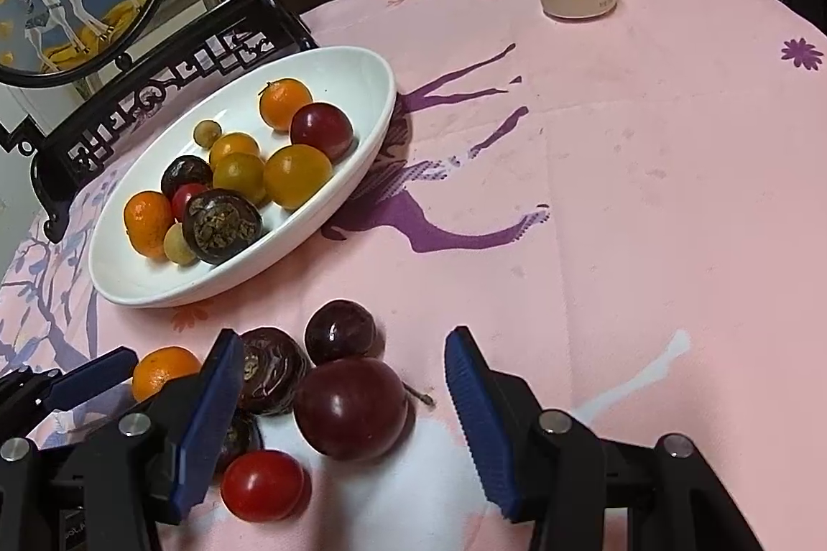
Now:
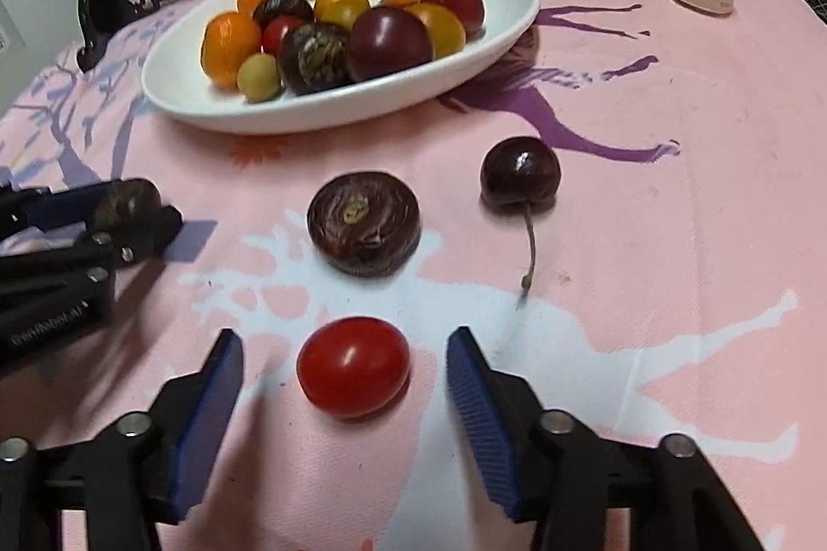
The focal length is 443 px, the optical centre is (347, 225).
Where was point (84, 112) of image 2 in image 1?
[60, 287]
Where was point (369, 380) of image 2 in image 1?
[267, 504]
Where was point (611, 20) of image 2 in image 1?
[482, 77]
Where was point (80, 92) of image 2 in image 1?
[54, 265]
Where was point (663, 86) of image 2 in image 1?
[532, 141]
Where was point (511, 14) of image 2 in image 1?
[372, 120]
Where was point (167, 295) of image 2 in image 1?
hidden
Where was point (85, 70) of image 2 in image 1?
[54, 241]
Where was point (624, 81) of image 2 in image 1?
[491, 151]
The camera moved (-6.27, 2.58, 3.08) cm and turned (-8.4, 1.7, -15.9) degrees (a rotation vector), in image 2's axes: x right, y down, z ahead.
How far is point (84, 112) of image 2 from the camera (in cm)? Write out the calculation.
Match in image 1: (60, 287)
Lens distortion: too large to triangulate
Depth by eye ≈ 32.7 cm
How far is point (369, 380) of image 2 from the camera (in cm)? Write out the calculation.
Match in image 1: (267, 504)
Lens distortion: too large to triangulate
Depth by eye ≈ 11.5 cm
